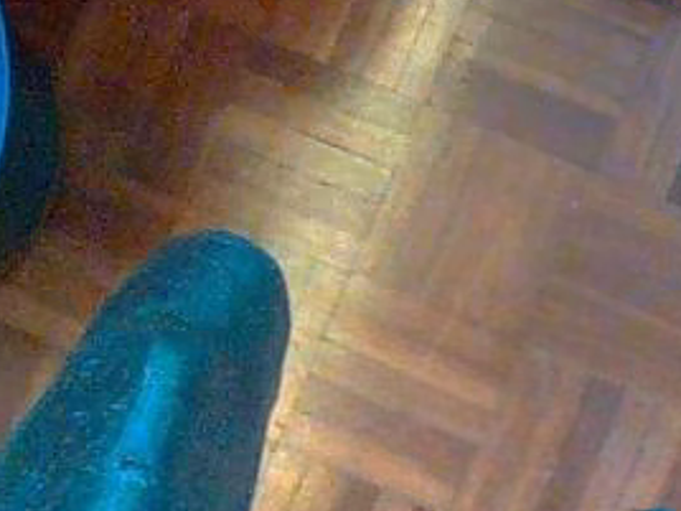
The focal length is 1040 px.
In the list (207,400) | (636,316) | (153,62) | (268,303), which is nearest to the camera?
(207,400)

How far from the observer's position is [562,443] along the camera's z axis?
2.203ft

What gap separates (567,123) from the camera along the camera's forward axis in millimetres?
694

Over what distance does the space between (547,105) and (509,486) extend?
261 millimetres

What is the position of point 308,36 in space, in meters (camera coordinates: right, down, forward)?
(-0.022, -0.154, 0.736)

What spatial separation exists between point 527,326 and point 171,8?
1.120ft

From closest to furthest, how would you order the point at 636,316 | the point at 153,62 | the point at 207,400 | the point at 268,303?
1. the point at 207,400
2. the point at 268,303
3. the point at 636,316
4. the point at 153,62

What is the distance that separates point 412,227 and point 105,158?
22.5 centimetres

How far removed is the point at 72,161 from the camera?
757mm

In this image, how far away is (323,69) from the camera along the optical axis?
731 millimetres

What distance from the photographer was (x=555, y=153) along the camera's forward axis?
0.693m

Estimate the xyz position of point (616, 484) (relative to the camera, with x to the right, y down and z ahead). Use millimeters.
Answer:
(182, 153, 663)

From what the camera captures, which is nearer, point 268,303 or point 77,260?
point 268,303

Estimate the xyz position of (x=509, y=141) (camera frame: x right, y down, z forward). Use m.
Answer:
(0.116, -0.078, 0.700)

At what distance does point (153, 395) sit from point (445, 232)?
637 millimetres

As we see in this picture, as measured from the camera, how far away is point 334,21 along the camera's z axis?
734mm

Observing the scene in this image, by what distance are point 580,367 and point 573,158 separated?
142 mm

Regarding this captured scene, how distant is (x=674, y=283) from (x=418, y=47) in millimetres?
242

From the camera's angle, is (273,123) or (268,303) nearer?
(268,303)

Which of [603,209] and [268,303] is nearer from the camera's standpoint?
[268,303]

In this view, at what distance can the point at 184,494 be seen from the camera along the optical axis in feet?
0.229

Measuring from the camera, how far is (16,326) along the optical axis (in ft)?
2.469

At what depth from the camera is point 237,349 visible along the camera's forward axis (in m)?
0.085
